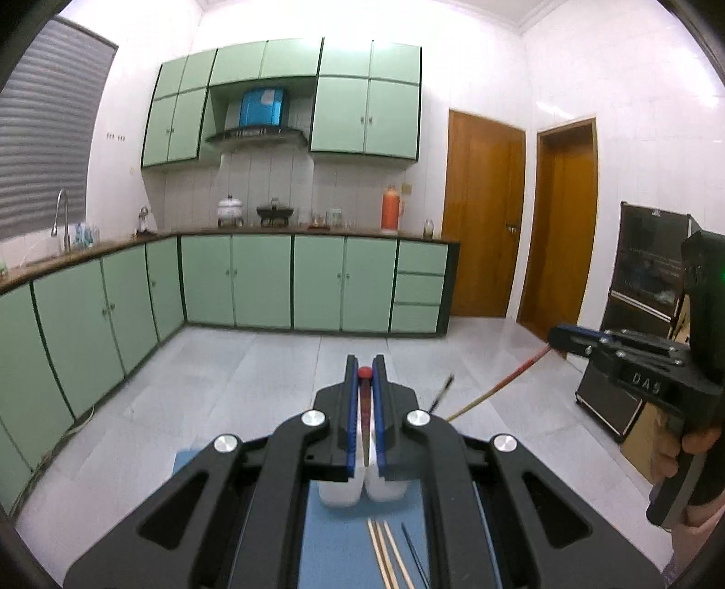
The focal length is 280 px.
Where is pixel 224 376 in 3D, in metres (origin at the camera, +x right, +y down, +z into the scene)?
(-0.801, 0.476, 1.445)

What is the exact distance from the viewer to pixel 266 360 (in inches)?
66.22

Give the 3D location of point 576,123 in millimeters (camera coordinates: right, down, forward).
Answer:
(1811, -1459, 1512)

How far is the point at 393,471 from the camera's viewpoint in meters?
0.063

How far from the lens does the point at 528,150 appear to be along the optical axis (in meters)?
2.261

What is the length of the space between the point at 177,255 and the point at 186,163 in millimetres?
784

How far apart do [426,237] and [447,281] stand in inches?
14.54

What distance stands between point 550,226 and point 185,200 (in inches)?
140.92

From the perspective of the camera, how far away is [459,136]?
2223mm

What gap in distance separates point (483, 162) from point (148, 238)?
2.855 meters

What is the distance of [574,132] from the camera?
163.6 cm

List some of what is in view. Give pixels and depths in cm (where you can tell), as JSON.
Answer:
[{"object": "tiled floor", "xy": [226, 372], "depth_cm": 149.4}, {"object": "red-ended chopstick", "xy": [364, 399]}, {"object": "white two-part holder", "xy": [340, 493], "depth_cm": 33.1}, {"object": "blue mat", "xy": [335, 545]}]

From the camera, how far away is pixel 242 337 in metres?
1.950

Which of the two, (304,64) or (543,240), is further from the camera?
(543,240)

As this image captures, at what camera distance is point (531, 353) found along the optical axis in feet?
6.438

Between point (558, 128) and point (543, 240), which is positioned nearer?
point (558, 128)

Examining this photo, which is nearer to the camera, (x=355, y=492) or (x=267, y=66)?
(x=355, y=492)

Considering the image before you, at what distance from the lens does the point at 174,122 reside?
159.2 cm
